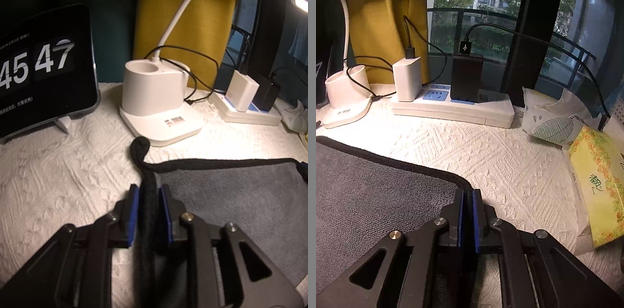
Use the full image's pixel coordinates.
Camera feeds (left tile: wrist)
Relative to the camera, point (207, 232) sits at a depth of 6.3 cm.
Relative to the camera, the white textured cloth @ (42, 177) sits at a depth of 11.9 cm.
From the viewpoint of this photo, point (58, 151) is 14.1 cm away.
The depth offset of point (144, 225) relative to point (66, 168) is -2.8 cm.
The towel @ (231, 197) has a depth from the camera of 12.7 cm.
